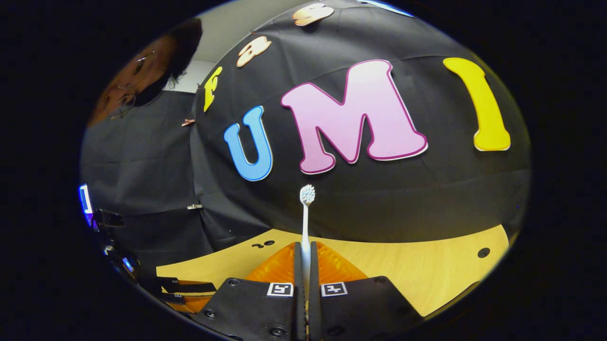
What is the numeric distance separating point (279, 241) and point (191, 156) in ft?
3.009

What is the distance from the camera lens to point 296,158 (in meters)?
0.467

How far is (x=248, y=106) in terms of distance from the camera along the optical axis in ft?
1.714

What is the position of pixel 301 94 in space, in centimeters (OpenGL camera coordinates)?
(-0.9, 26.7, -38.8)

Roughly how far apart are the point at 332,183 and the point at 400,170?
0.625 ft

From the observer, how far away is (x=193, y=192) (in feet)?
2.780

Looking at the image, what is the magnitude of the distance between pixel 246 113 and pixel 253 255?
66.3cm

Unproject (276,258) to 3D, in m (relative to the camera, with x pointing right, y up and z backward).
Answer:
(-0.022, -0.074, -0.103)

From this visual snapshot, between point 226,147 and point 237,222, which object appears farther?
point 237,222

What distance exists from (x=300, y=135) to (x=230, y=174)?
1.645 ft

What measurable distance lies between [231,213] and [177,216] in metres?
0.376

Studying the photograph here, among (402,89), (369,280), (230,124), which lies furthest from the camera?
(230,124)

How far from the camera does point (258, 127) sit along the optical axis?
1.692 ft

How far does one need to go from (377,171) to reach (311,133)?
0.210m

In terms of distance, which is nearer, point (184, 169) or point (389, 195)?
point (389, 195)

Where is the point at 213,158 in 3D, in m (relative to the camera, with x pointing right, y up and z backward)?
(-0.557, 0.120, -0.808)

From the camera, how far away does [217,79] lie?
2.139 feet

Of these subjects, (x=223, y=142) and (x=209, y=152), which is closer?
(x=223, y=142)

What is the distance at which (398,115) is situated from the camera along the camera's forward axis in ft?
0.887

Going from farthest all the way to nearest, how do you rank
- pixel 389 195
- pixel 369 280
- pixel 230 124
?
pixel 230 124
pixel 389 195
pixel 369 280

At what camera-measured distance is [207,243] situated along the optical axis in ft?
2.662

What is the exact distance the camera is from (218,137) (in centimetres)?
70.3

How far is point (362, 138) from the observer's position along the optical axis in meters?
0.336
